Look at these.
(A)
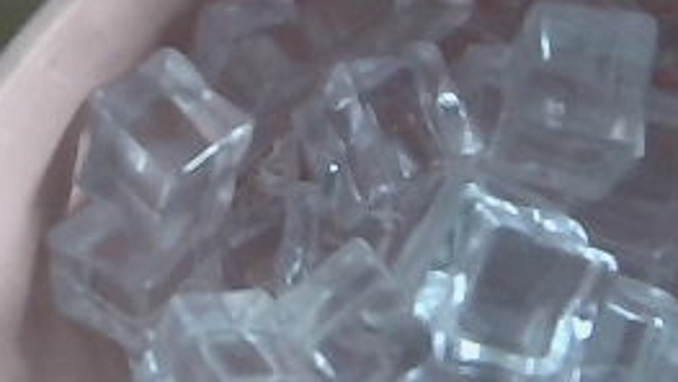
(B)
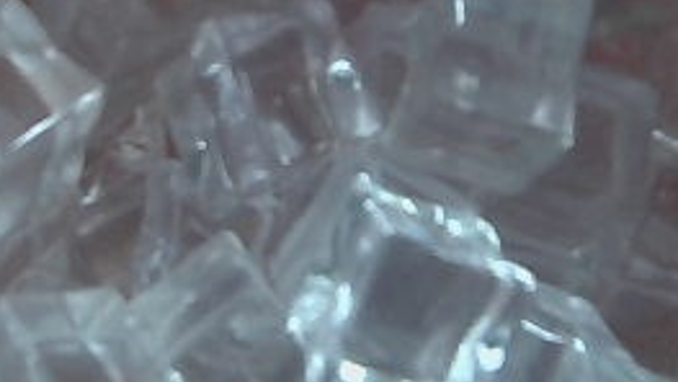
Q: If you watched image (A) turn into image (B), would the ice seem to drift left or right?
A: Right.
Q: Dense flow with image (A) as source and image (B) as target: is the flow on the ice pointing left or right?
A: Right.
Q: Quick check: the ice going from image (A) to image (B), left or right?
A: Right.
